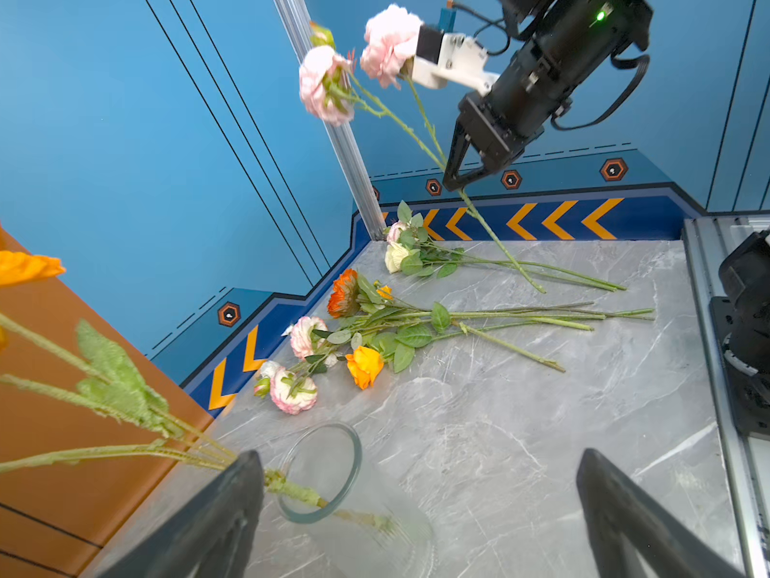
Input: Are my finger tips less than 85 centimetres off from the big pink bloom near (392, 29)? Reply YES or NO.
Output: YES
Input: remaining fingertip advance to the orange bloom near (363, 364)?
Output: 13.8 inches
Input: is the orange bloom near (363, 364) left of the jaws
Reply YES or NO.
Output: YES
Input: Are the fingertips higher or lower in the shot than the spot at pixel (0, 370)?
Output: lower
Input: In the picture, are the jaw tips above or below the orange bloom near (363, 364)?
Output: below
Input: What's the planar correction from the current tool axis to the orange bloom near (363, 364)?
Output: 3.4 inches to the left, 10.0 inches down
